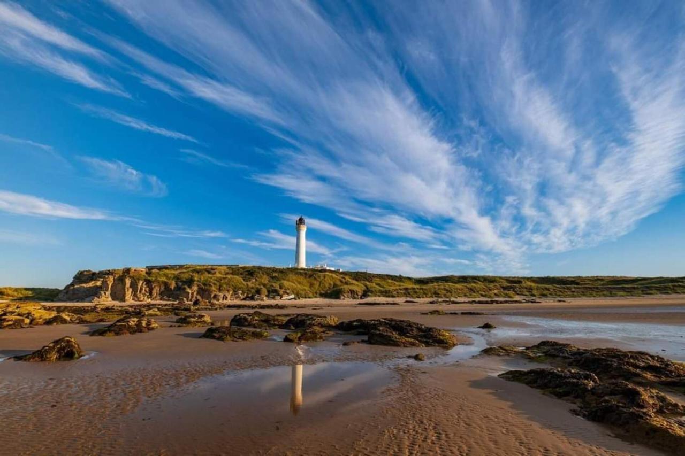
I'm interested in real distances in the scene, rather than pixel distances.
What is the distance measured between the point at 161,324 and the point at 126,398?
16.8 m

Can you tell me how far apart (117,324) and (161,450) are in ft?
55.2

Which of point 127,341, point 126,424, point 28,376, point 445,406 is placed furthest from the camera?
point 127,341

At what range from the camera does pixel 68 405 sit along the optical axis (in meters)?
7.89

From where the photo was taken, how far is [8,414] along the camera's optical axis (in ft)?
24.0

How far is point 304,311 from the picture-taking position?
37125mm

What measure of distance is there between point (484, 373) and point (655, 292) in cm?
8082

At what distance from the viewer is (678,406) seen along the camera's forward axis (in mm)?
7457

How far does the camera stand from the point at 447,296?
66.2 m

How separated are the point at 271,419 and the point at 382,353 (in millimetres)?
8315

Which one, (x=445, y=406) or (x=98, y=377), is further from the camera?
(x=98, y=377)

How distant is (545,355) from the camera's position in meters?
13.5

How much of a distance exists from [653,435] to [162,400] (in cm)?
956

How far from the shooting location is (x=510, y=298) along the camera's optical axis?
2643 inches

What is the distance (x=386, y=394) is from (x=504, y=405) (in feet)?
8.65

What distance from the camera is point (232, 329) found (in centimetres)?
1844

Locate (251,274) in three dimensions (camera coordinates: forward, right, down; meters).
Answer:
(63.38, -15.74, 8.08)

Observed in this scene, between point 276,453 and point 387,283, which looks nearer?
point 276,453

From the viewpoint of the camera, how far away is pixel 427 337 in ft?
56.9

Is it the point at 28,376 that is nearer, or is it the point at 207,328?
the point at 28,376

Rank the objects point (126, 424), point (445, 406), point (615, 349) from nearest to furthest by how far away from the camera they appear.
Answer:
point (126, 424)
point (445, 406)
point (615, 349)

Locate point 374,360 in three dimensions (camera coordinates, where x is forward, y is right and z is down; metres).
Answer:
(13.30, 1.18, 4.81)

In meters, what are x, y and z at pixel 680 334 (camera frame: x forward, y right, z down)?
(20.20, 18.73, 5.92)
